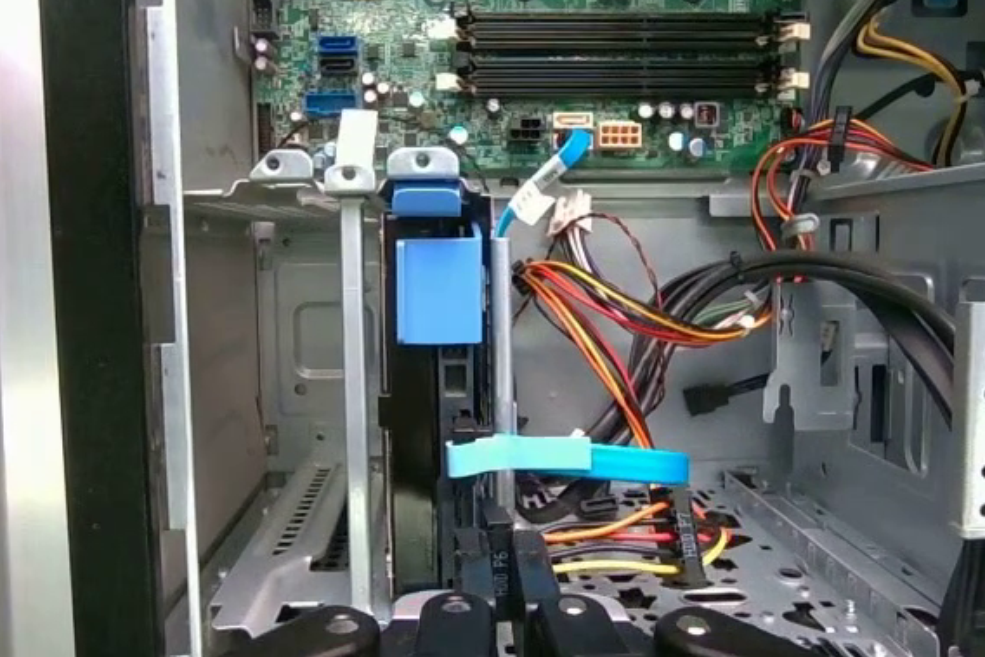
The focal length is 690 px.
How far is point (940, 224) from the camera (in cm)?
22.5
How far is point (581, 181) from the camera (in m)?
0.32
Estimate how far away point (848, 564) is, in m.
0.23
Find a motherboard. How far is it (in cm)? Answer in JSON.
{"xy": [505, 9], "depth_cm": 30.4}
